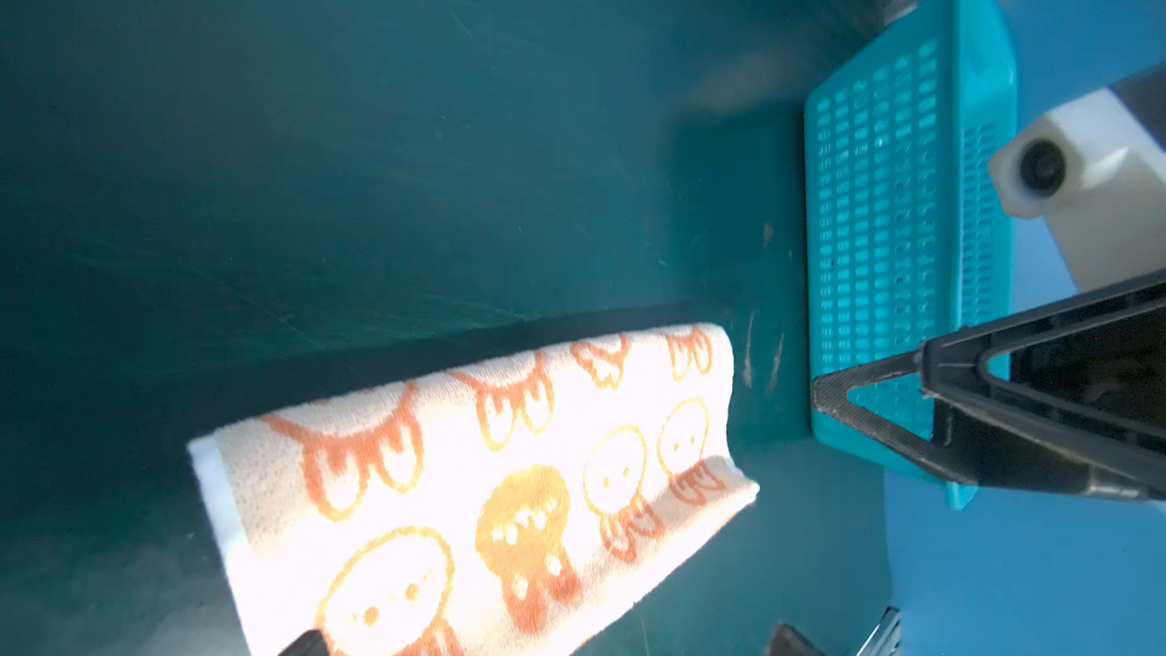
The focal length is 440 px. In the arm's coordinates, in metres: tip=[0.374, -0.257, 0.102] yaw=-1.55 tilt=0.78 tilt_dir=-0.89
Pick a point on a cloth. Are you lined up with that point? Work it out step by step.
Cloth: at (453, 516)
Spot straight below the gripper: (417, 528)
Offset right in the picture ≈ 0.014 m
Offset up in the picture ≈ 0.001 m
Picture right, in the arm's axes = (cos(yaw), sin(yaw)) = (cos(-1.55), sin(-1.55)) = (0.021, -1.000)
Picture up, in the arm's axes = (-sin(yaw), cos(yaw)) = (1.000, 0.021)
Move = offset right × picture right + offset up × picture up = 0.014 × (0.021, -1.000) + 0.001 × (1.000, 0.021) = (0.001, -0.014) m
New position = tip + move = (0.374, -0.257) + (0.001, -0.014) = (0.375, -0.271) m
Length of the move = √(0.001² + (-0.014)²) = 0.014 m
Lined up (within 0.02 m)? 0.014 < 0.02, so yes
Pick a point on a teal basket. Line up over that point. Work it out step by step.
Teal basket: at (912, 117)
Spot straight below the gripper: (417, 528)
Offset right in the picture ≈ 0.315 m
Offset up in the picture ≈ 0.205 m
Picture right, in the arm's axes = (cos(yaw), sin(yaw)) = (cos(-1.55), sin(-1.55)) = (0.021, -1.000)
Picture up, in the arm's axes = (-sin(yaw), cos(yaw)) = (1.000, 0.021)
Move = offset right × picture right + offset up × picture up = 0.315 × (0.021, -1.000) + 0.205 × (1.000, 0.021) = (0.212, -0.311) m
New position = tip + move = (0.374, -0.257) + (0.212, -0.311) = (0.586, -0.568) m
Length of the move = √(0.212² + (-0.311)²) = 0.376 m
Lined up before the move (within 0.02 m)? 0.376 ≥ 0.02, so no
